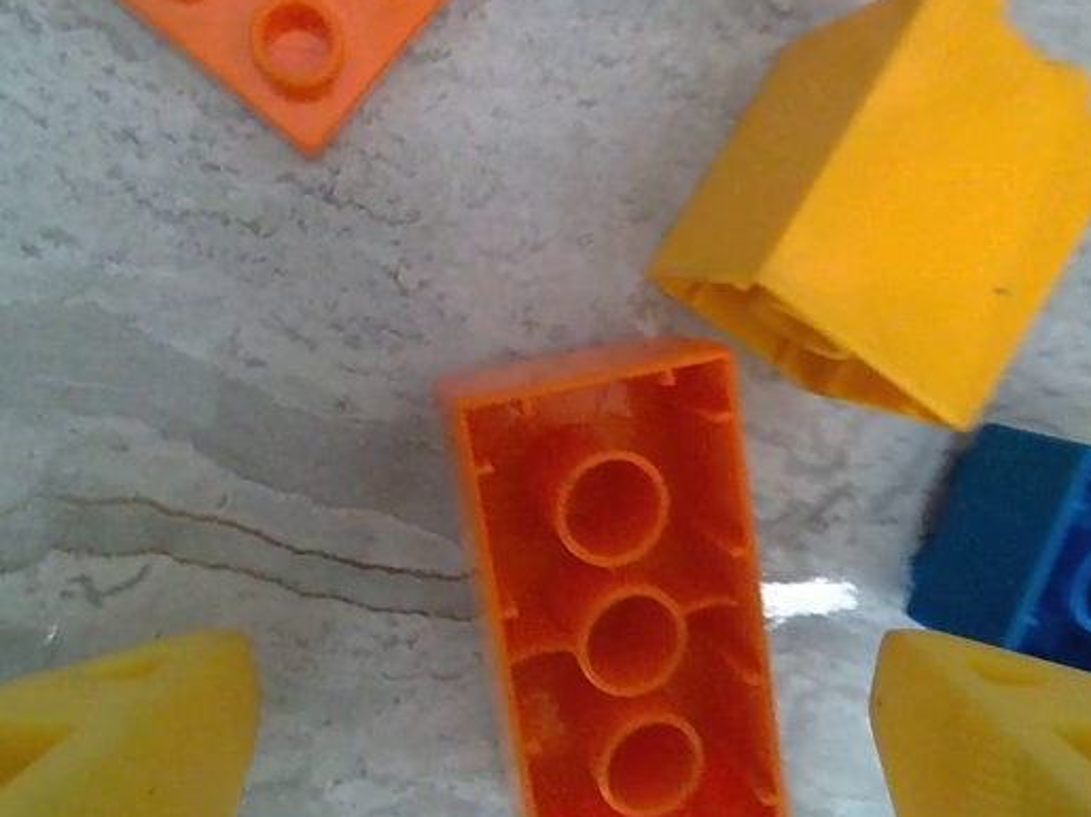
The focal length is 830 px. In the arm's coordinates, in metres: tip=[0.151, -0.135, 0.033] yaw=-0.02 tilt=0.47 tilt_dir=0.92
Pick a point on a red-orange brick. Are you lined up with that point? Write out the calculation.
Red-orange brick: at (617, 621)
Going straight down, the gripper lands at: (561, 672)
Offset right in the image ≈ 0.009 m
Offset up in the image ≈ 0.003 m
Image right, in the arm's axes = (cos(yaw), sin(yaw)) = (cos(-0.02), sin(-0.02)) = (1.000, -0.020)
Image up, in the arm's axes = (-sin(yaw), cos(yaw)) = (0.020, 1.000)
Move = offset right * image right + offset up * image up = 0.009 * (1.000, -0.020) + 0.003 * (0.020, 1.000) = (0.009, 0.003) m
Target = tip + move = (0.151, -0.135) + (0.009, 0.003) = (0.160, -0.132) m
Length of the move = sqrt(0.009^2 + 0.003^2) = 0.009 m
Lined up (within 0.02 m)? 0.009 < 0.02, so yes
